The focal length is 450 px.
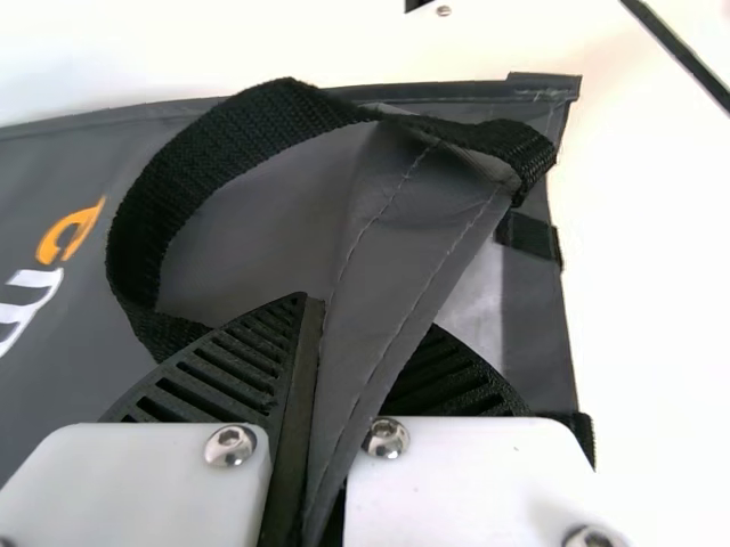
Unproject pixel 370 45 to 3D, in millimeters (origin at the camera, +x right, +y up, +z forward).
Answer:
(5, 235, 470)

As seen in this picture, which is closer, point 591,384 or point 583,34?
point 591,384

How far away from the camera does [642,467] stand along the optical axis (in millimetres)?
310

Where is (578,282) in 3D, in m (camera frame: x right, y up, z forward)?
(0.177, -0.013, 0.367)

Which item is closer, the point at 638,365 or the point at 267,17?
the point at 638,365

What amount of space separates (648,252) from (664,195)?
6.0 cm

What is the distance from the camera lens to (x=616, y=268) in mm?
370

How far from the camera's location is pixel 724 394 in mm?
328

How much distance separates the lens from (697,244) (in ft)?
1.238

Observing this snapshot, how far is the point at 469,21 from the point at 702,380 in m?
0.400

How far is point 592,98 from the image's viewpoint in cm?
42.7

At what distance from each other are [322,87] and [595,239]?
298 millimetres

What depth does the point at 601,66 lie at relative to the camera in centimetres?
43.9

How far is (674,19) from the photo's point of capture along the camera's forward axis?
450mm

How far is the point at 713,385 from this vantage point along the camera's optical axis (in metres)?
0.331

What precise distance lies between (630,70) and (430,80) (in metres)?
0.196

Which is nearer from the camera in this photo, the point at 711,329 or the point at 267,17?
the point at 711,329

